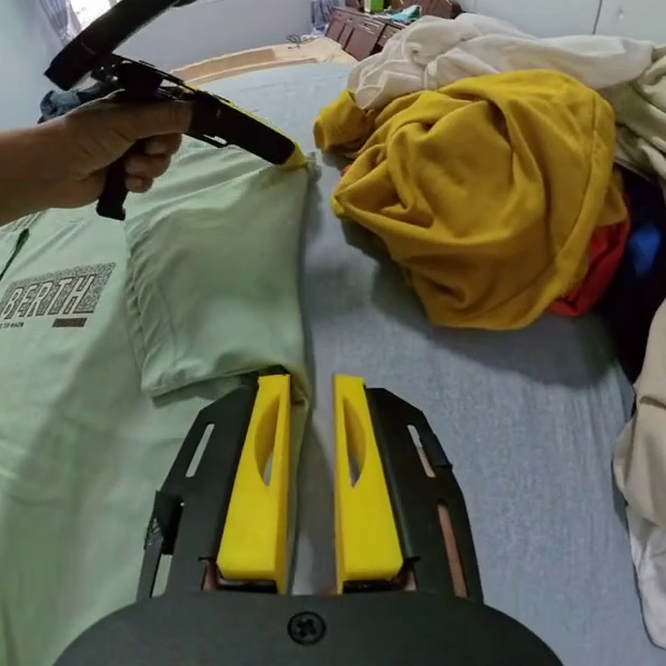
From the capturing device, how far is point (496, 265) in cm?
20.8

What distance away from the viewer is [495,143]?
7.10 inches

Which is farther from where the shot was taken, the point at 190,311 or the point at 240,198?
the point at 240,198

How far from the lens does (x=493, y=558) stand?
15.7 cm

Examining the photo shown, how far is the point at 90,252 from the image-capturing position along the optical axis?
1.068 feet

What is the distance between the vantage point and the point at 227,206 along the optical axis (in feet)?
1.078

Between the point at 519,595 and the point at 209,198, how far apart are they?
0.485 metres

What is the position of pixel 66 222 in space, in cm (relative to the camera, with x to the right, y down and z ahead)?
(-42.3, -20.2, 37.9)

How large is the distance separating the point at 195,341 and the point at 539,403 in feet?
0.928

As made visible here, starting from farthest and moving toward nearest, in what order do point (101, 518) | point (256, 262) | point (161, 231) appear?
point (161, 231) > point (256, 262) > point (101, 518)

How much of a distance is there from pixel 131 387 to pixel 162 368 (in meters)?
0.039

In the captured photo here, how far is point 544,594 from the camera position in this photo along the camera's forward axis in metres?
0.138

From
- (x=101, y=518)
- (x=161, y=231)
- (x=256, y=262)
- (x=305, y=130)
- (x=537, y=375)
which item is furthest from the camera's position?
(x=305, y=130)

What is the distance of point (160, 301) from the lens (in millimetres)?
261

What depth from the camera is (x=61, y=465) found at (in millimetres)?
189

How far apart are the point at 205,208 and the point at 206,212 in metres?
0.011

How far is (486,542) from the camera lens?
0.163 m

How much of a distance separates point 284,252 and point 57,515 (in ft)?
1.020

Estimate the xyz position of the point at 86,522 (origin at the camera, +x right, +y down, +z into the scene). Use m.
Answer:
(-0.200, 0.142, 0.166)

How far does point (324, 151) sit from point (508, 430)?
1.323 ft

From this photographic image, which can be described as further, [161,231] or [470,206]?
[161,231]

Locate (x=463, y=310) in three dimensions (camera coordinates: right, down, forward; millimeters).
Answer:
(99, -19, 228)

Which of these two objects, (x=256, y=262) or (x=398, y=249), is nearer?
(x=398, y=249)
